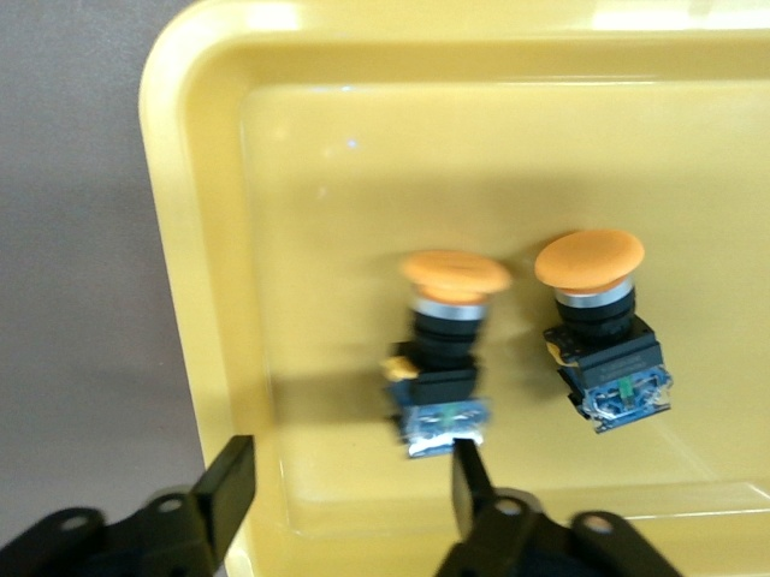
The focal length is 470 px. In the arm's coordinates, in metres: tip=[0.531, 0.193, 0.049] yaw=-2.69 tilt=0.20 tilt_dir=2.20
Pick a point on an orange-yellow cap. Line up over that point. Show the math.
Orange-yellow cap: at (452, 277)
Where the gripper would land: (358, 382)
Gap right in the image ≈ 0.039 m
Gap up in the image ≈ 0.055 m
Image right, in the arm's axes = (cos(yaw), sin(yaw)) = (cos(-2.69), sin(-2.69)) = (-0.900, -0.436)
Image up, in the arm's axes = (-sin(yaw), cos(yaw)) = (0.436, -0.900)
Move = gap right × image right + gap up × image up = 0.039 × (-0.900, -0.436) + 0.055 × (0.436, -0.900) = (-0.011, -0.067) m
Goal = tip + move = (0.531, 0.193) + (-0.011, -0.067) = (0.520, 0.126) m
Length of the move = √((-0.011)² + (-0.067)²) = 0.068 m
Lined up before moving (within 0.02 m)? 0.068 ≥ 0.02, so no
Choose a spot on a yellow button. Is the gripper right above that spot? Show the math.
Yellow button: at (590, 261)
Where the gripper would land: (358, 382)
Gap right in the image ≈ 0.090 m
Gap up in the image ≈ 0.062 m
Image right, in the arm's axes = (cos(yaw), sin(yaw)) = (cos(-2.69), sin(-2.69)) = (-0.900, -0.436)
Image up, in the arm's axes = (-sin(yaw), cos(yaw)) = (0.436, -0.900)
Move = gap right × image right + gap up × image up = 0.090 × (-0.900, -0.436) + 0.062 × (0.436, -0.900) = (-0.054, -0.095) m
Goal = tip + move = (0.531, 0.193) + (-0.054, -0.095) = (0.477, 0.098) m
Length of the move = √((-0.054)² + (-0.095)²) = 0.109 m
Lined up (within 0.02 m)? 0.109 ≥ 0.02, so no
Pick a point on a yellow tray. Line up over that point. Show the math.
Yellow tray: at (330, 138)
Where the gripper would land: (358, 382)
Gap right in the image ≈ -0.008 m
Gap up in the image ≈ 0.108 m
Image right, in the arm's axes = (cos(yaw), sin(yaw)) = (cos(-2.69), sin(-2.69)) = (-0.900, -0.436)
Image up, in the arm's axes = (-sin(yaw), cos(yaw)) = (0.436, -0.900)
Move = gap right × image right + gap up × image up = -0.008 × (-0.900, -0.436) + 0.108 × (0.436, -0.900) = (0.054, -0.094) m
Goal = tip + move = (0.531, 0.193) + (0.054, -0.094) = (0.585, 0.099) m
Length of the move = √(0.054² + (-0.094)²) = 0.108 m
Lined up before moving (within 0.02 m)? 0.108 ≥ 0.02, so no
